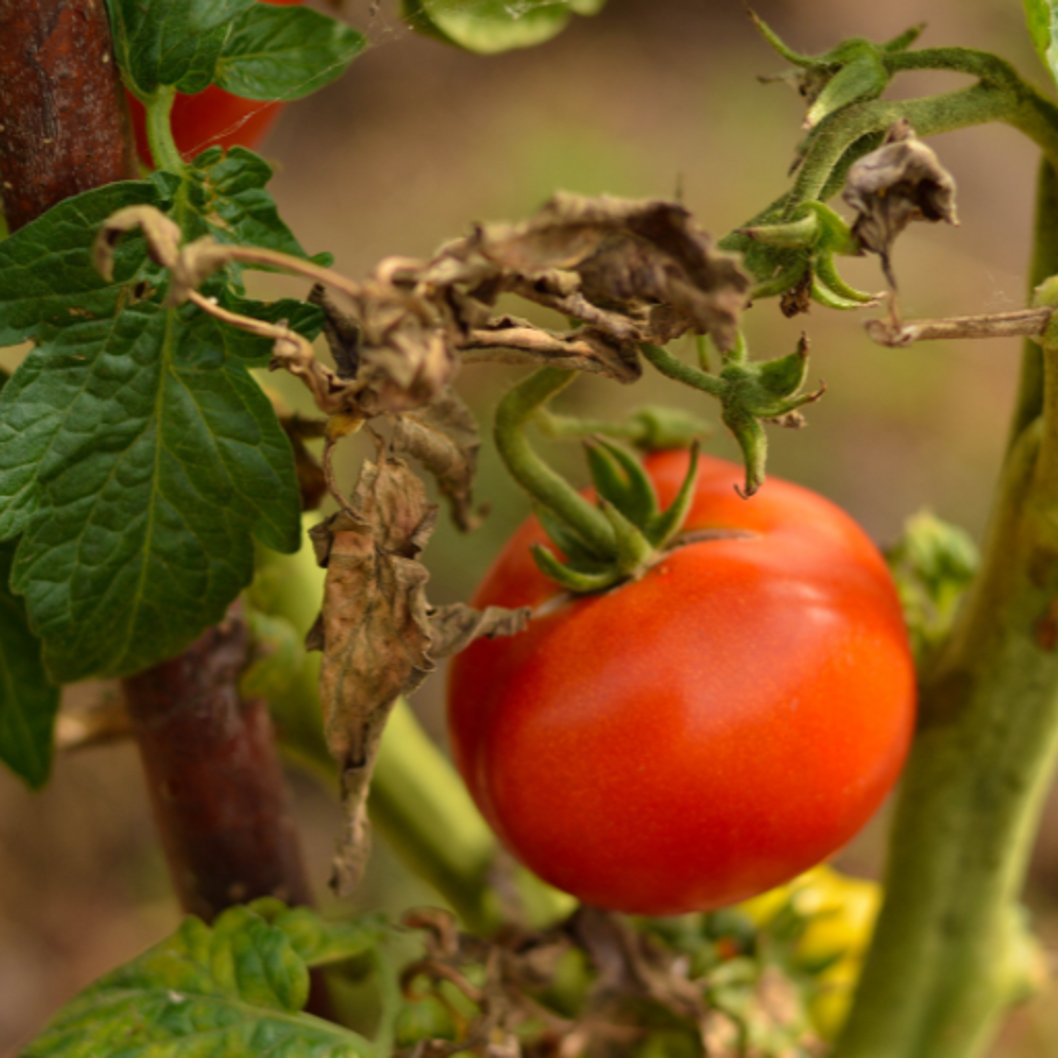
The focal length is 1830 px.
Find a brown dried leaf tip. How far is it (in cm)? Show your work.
Position in the image: (379, 629)
Edge pixels: (350, 889), (399, 459)
Apparent size = √((399 - 350)² + (889 - 459)²) = 433 px
Actual size ≈ 5.7 cm
Distance from the camera = focal length · actual size / apparent size = 1830 · 5.7 / 433 = 24.1 cm
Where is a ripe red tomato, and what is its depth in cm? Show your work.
Position in the image: (693, 705)
Edge pixels: (486, 817), (895, 594)
Apparent size = √((895 - 486)² + (817 - 594)²) = 466 px
Actual size ≈ 6.7 cm
Distance from the camera = focal length · actual size / apparent size = 1830 · 6.7 / 466 = 26.3 cm
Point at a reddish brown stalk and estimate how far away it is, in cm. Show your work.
Position in the image: (215, 778)
Edge pixels: (187, 649), (244, 901)
Apparent size = √((244 - 187)² + (901 - 649)²) = 258 px
Actual size ≈ 4.0 cm
Distance from the camera = focal length · actual size / apparent size = 1830 · 4.0 / 258 = 28.4 cm
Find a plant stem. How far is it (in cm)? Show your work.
Position in the image: (401, 765)
Edge pixels: (257, 563), (542, 922)
Apparent size = √((542 - 257)² + (922 - 563)²) = 458 px
Actual size ≈ 8.3 cm
Distance from the camera = focal length · actual size / apparent size = 1830 · 8.3 / 458 = 33.2 cm
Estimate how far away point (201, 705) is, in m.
0.277
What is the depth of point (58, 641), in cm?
24.5
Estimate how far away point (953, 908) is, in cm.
31.5
